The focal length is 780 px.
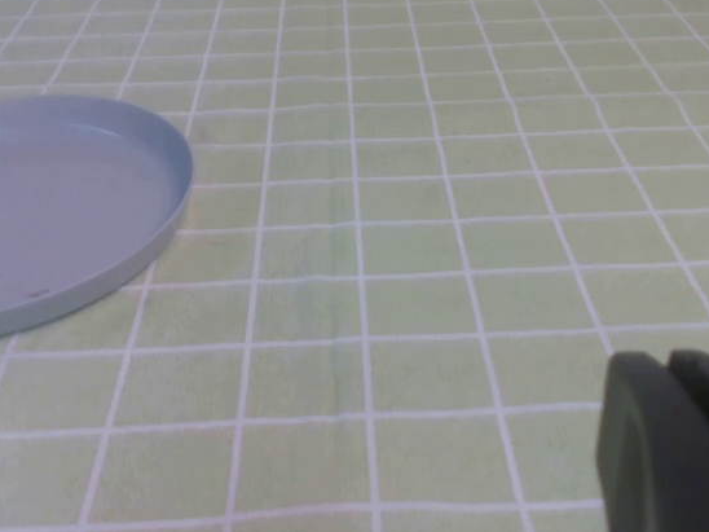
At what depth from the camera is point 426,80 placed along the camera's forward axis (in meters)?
0.468

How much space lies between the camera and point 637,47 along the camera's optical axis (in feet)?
1.652

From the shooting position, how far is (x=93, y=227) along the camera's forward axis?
14.10 inches

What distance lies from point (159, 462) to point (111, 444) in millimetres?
19

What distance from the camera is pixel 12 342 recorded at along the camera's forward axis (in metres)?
0.303

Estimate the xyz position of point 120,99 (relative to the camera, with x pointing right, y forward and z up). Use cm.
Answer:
(-13.3, 44.7, 9.6)

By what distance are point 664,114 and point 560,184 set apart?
100 mm

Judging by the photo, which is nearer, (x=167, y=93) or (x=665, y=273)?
(x=665, y=273)

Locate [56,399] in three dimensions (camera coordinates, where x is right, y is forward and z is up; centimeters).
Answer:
(-10.7, 28.3, -4.8)

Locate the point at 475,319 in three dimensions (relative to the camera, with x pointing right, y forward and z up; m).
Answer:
(0.049, 0.315, -0.022)

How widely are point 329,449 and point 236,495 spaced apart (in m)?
0.034

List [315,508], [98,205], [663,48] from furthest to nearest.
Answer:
[663,48], [98,205], [315,508]

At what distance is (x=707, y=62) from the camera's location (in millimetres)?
489

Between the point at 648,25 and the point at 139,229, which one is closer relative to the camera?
the point at 139,229

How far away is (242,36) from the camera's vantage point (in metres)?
0.510

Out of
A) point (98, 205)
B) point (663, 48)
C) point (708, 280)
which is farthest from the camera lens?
point (663, 48)

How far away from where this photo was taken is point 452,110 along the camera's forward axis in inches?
17.38

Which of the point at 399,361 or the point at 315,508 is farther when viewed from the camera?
the point at 399,361

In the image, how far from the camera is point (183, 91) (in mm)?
454

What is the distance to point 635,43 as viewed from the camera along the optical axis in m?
0.509

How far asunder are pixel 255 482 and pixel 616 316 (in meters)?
0.160

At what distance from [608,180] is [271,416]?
0.708 feet

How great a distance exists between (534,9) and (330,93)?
18.8cm
